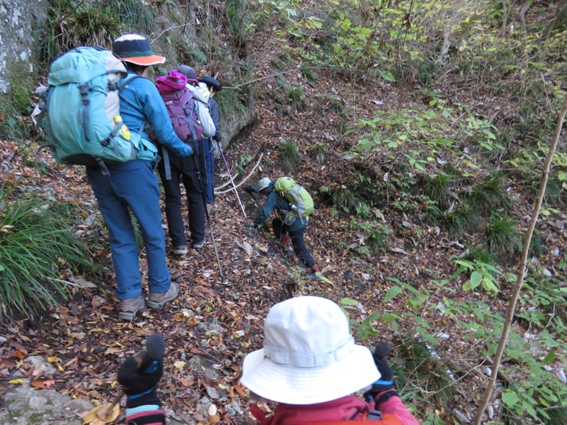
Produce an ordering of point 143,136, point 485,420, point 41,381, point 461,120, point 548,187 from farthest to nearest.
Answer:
point 548,187
point 461,120
point 485,420
point 143,136
point 41,381

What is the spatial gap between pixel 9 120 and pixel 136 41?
285 cm

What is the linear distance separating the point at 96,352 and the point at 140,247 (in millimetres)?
1620

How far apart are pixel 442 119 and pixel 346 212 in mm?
2991

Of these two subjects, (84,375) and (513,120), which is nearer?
(84,375)

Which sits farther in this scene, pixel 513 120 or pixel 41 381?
pixel 513 120

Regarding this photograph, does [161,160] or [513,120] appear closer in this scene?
[161,160]

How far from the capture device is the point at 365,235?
792 centimetres

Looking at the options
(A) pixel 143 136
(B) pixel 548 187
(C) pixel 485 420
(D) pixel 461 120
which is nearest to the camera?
(A) pixel 143 136

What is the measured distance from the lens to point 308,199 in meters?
6.49

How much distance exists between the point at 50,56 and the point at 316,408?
6.30 meters

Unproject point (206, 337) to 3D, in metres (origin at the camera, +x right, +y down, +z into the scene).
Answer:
(-0.80, 1.29, 3.89)

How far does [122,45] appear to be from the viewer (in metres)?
3.25

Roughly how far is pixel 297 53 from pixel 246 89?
2.80m

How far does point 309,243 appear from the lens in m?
7.73

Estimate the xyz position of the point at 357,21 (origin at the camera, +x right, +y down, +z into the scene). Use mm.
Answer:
(2032, -5219, 10396)

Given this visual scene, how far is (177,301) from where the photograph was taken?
13.5ft

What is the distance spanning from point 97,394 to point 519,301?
764 cm

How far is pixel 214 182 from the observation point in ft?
24.0

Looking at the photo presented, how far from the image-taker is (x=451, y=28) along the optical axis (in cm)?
1096

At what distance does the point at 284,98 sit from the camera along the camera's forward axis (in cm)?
936

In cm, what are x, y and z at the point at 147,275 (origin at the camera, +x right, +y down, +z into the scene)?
(-157, 73, 437)

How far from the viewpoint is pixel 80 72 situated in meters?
2.79
